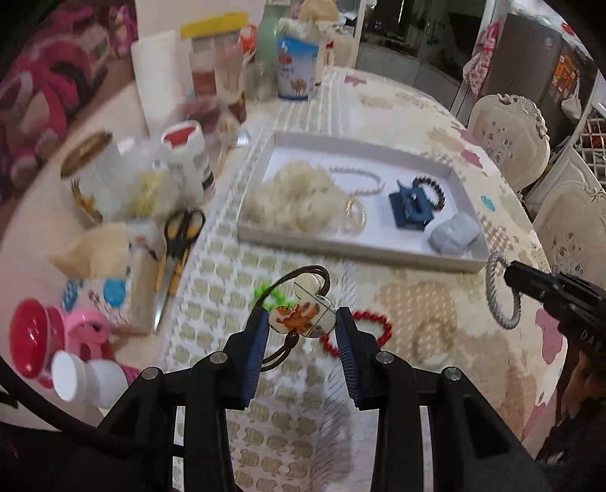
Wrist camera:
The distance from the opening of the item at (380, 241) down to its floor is 2.9 cm.
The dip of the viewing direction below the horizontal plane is 57°.
